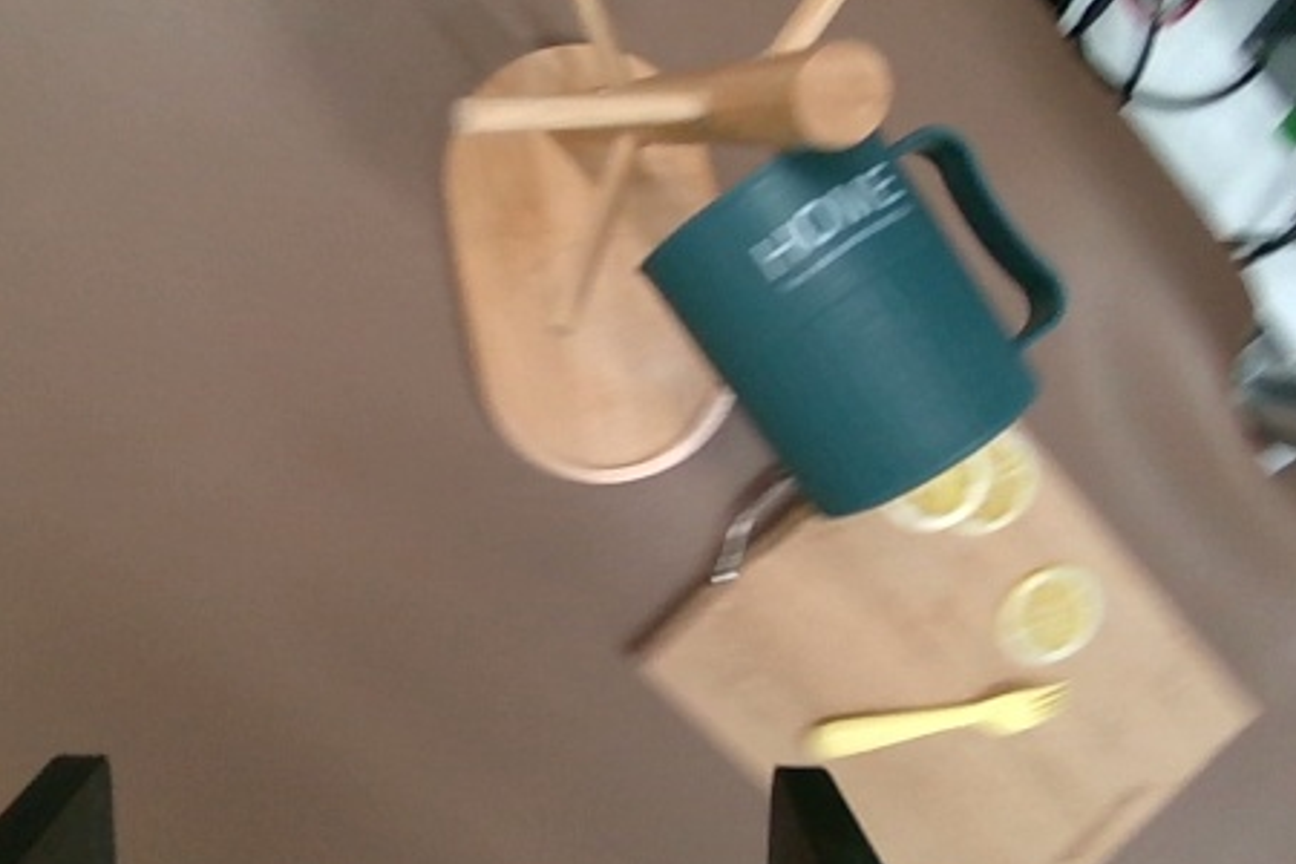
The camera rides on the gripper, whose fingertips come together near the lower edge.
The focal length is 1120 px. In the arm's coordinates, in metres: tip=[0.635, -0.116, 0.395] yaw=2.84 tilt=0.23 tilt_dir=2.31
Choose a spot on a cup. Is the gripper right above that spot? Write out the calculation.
Cup: pixel (851, 326)
Going straight down, the gripper lands at: (328, 375)
Gap right in the picture ≈ 0.115 m
Gap up in the picture ≈ 0.057 m
Picture right, in the arm's axes = (cos(yaw), sin(yaw)) = (cos(2.84), sin(2.84)) = (-0.955, 0.297)
Picture up, in the arm's axes = (-sin(yaw), cos(yaw)) = (-0.297, -0.955)
Move = gap right · picture right + gap up · picture up = 0.115 · (-0.955, 0.297) + 0.057 · (-0.297, -0.955) = (-0.127, -0.020) m
Goal = tip + move = (0.635, -0.116) + (-0.127, -0.020) = (0.508, -0.136) m
Distance to move = √((-0.127)² + (-0.020)²) = 0.129 m
Lined up (within 0.02 m)? 0.129 ≥ 0.02, so no
